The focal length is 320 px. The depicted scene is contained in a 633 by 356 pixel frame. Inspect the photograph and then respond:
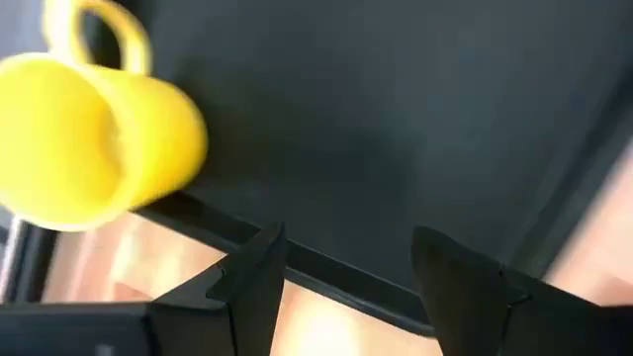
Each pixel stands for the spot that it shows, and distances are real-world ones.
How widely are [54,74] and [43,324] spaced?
0.643 feet

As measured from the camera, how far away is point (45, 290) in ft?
0.962

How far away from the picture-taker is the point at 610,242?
22.9 cm

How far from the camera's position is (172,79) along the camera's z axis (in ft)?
0.787

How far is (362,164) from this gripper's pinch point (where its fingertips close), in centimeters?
13.2

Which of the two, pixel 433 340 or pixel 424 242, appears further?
pixel 433 340

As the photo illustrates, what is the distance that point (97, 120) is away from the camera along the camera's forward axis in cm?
22.6

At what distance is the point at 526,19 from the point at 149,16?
26.2 centimetres

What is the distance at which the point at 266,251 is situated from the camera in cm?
8.3

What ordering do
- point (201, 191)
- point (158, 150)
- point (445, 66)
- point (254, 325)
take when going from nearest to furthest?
1. point (254, 325)
2. point (158, 150)
3. point (445, 66)
4. point (201, 191)

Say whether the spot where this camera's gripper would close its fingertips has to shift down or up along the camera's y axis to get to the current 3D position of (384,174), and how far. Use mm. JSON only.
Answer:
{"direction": "up", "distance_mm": 24}

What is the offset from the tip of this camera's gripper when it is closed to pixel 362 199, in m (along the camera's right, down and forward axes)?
(0.022, -0.005, 0.131)

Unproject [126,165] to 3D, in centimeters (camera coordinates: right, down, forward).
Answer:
(-15.1, -1.2, 24.9)

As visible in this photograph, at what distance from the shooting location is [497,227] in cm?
23.4

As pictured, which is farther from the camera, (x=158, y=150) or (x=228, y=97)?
(x=228, y=97)

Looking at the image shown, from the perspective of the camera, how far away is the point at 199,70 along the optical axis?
236 mm

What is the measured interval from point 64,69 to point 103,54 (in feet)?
0.246

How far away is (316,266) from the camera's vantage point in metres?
0.246

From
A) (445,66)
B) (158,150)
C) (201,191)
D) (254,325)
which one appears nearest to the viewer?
(254,325)

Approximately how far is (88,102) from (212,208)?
11.0 cm

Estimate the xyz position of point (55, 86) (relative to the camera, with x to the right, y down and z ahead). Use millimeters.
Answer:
(-151, -54, 181)

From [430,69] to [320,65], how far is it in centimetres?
7.6

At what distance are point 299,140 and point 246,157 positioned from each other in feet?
0.140

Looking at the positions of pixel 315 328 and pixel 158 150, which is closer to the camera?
pixel 158 150

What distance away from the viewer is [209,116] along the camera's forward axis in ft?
0.794

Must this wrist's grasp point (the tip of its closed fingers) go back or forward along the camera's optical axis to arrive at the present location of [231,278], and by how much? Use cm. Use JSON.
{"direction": "back", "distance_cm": 4.2}

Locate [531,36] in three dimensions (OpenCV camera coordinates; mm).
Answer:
(140, -95, 208)
